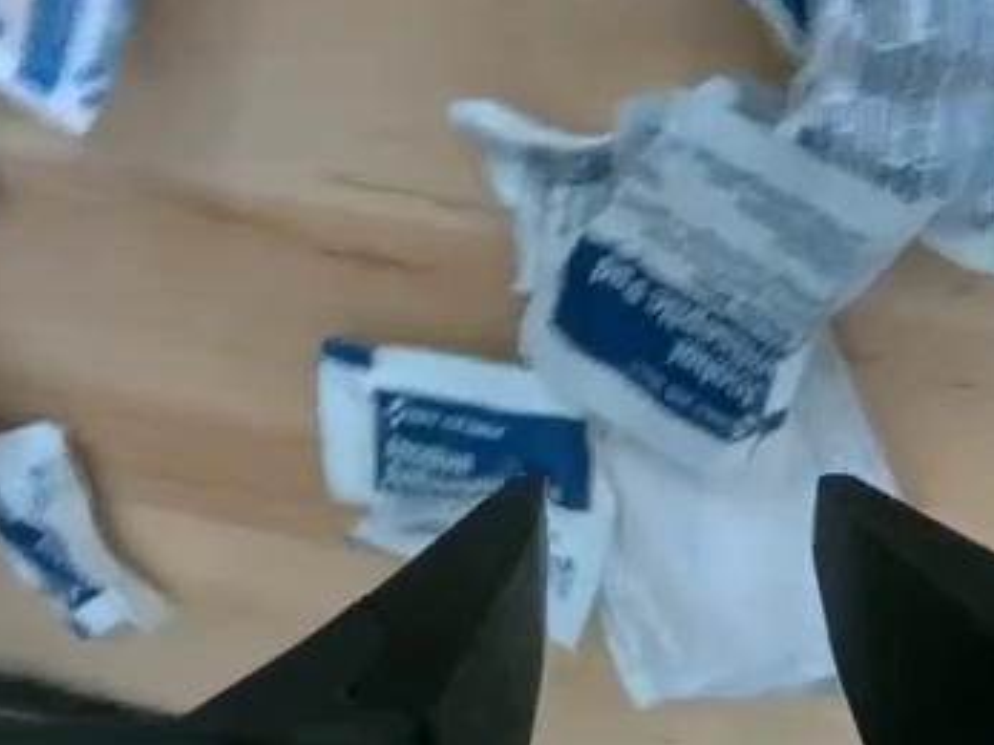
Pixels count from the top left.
- side shift to align with the white packet near (442, 425): 38 millimetres to the left
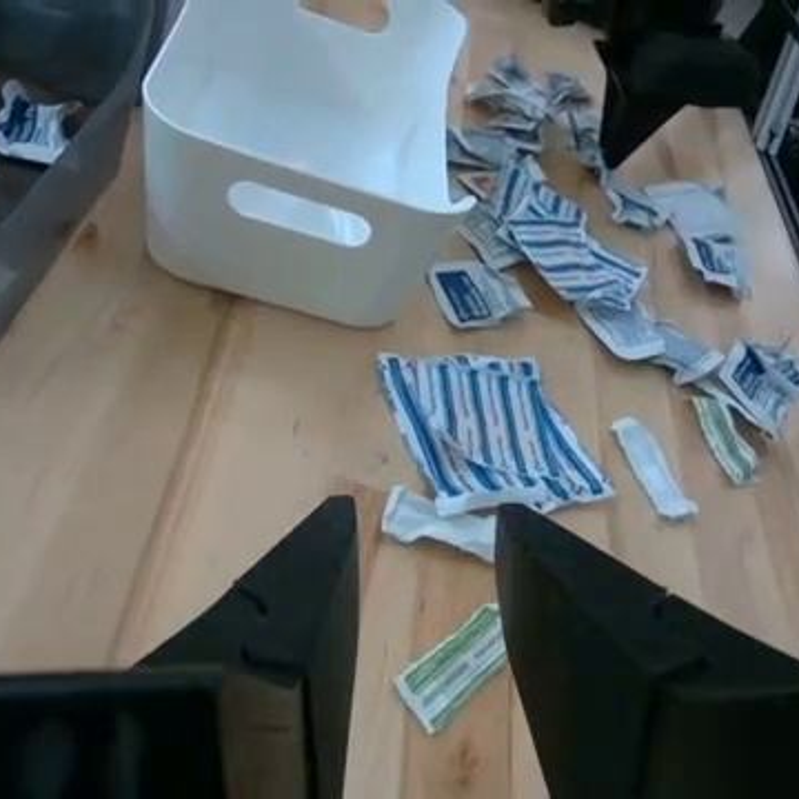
- side shift to align with the small white packet near (25, 136): 171 millimetres to the left
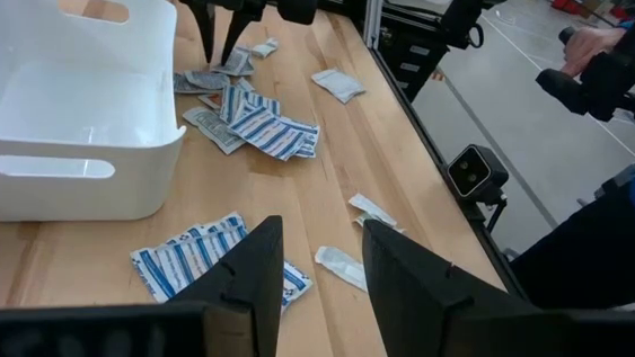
- side shift to align with the white packet near (337, 82): 46 millimetres to the right
